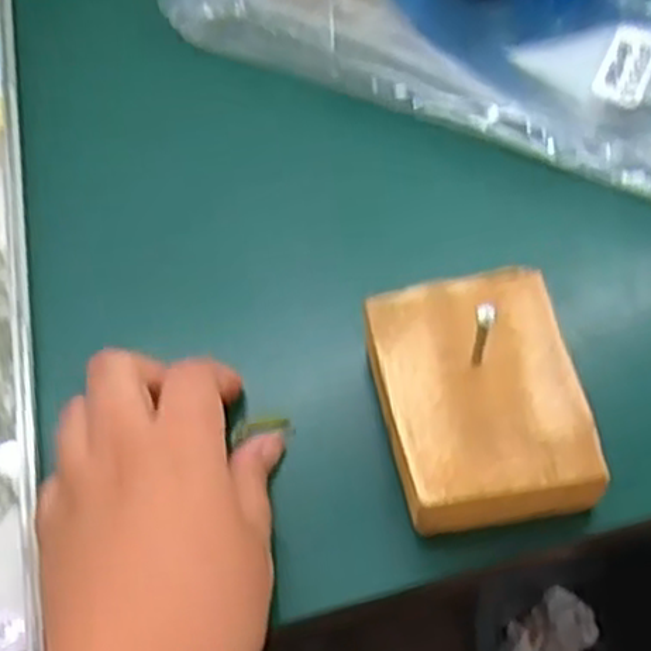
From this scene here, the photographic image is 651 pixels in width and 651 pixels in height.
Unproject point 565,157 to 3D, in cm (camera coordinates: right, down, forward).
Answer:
(10.2, -7.1, 41.9)

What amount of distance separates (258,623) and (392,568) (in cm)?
7.2

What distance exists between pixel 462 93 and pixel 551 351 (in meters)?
0.135

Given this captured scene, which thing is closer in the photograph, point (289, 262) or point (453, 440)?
point (453, 440)

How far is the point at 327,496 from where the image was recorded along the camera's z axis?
14.83 inches

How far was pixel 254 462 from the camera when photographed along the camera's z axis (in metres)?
0.352

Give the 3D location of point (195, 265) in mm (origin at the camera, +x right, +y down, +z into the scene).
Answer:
(-57, -26, 444)

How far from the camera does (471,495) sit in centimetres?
32.9

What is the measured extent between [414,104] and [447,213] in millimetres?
53

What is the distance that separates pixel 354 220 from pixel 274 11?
3.86 inches

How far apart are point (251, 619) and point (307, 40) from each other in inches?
10.46

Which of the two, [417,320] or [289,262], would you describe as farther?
[289,262]

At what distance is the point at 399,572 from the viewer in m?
0.359

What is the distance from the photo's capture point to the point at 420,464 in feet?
1.093

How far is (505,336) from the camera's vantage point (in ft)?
1.159

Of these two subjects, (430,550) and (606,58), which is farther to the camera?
(606,58)

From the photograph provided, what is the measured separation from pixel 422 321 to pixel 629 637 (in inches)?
28.24

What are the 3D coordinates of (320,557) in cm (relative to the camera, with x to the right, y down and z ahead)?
(-0.2, 8.7, 36.5)

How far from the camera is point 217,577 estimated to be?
0.981ft

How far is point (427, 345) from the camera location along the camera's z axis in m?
0.354

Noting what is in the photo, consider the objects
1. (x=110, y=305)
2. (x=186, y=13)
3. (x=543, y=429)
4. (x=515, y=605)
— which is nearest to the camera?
(x=543, y=429)

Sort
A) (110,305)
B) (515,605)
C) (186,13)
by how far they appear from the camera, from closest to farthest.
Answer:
(110,305)
(186,13)
(515,605)

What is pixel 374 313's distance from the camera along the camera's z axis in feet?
1.191
